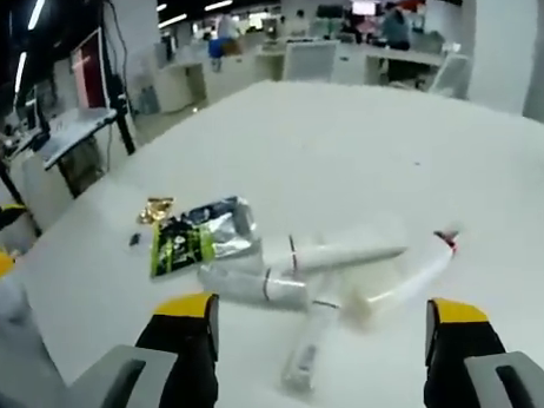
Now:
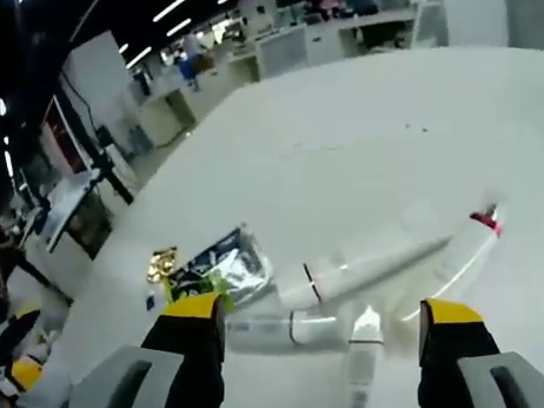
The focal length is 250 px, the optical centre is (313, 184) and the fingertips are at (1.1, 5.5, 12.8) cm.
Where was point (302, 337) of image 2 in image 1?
[272, 294]
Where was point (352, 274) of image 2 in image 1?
[327, 254]
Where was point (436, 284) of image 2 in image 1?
[397, 279]
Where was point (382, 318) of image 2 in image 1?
[341, 296]
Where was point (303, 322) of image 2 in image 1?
[276, 282]
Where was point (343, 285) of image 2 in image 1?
[317, 261]
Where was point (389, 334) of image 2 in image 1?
[344, 309]
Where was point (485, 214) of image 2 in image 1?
[448, 235]
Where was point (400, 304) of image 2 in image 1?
[360, 288]
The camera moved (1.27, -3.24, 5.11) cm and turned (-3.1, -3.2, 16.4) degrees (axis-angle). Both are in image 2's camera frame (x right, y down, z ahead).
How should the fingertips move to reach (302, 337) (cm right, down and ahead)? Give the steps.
Match in image 1: (272, 294)
Lens distortion: too large to triangulate
Depth ≈ 18.1 cm
Right of the camera ≈ -0.9 cm
Down from the camera ≈ 12.8 cm
Offset = (right, down, depth) − fingertips = (-0.9, 12.8, 18.1) − (1.1, 5.5, 12.8) = (-2.0, 7.3, 5.3) cm
Between the fingers? no
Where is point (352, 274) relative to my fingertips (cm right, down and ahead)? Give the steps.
Match in image 1: (327, 254)
Lens distortion: too large to triangulate
Depth ≈ 22.4 cm
Right of the camera ≈ 3.8 cm
Down from the camera ≈ 8.5 cm
Offset = (right, down, depth) − fingertips = (3.8, 8.5, 22.4) − (1.1, 5.5, 12.8) = (2.7, 3.0, 9.6) cm
Between the fingers? no
